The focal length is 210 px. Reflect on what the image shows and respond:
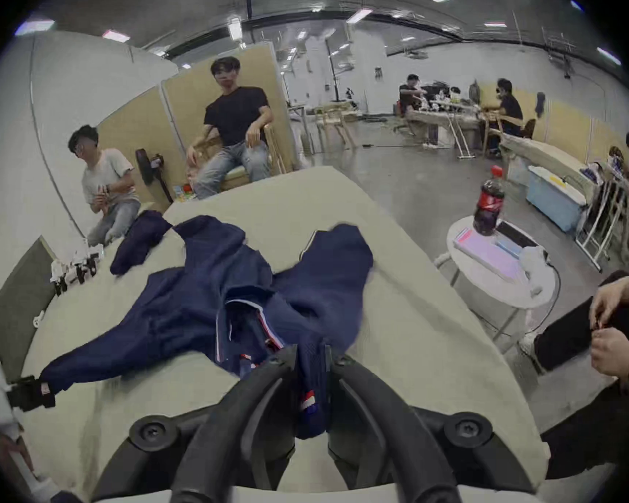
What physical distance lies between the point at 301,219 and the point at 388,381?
42.2cm

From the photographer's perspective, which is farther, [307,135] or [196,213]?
[307,135]

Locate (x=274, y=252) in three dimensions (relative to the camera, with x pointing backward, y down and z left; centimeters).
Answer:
(-44.4, 0.2, 8.6)

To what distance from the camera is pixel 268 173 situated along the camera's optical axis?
3.639 ft

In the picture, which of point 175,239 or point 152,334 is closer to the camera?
point 152,334

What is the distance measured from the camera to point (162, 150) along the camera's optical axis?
55.02 inches

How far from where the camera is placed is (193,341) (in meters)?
0.270

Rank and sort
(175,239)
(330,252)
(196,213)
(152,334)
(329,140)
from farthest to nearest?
(329,140) → (196,213) → (175,239) → (330,252) → (152,334)

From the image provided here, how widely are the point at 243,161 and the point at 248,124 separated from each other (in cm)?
32.2

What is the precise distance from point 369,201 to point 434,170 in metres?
1.912

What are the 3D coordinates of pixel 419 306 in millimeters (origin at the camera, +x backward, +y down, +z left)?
(-284, 82, -161)

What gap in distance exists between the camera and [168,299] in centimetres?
31.9

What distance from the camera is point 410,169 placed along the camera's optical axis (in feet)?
6.462

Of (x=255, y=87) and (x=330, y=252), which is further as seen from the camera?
(x=255, y=87)

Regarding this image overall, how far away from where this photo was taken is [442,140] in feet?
8.449

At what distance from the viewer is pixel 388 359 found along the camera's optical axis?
0.234 meters

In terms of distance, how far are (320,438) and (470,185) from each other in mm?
2205

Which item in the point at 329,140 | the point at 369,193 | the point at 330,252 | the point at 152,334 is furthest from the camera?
the point at 329,140

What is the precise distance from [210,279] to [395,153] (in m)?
2.846

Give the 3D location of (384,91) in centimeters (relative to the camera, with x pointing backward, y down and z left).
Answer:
(-561.9, -562.5, -244.7)

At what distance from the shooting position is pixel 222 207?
710 millimetres

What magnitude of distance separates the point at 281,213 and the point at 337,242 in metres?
0.239

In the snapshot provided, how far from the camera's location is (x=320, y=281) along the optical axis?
1.105 ft
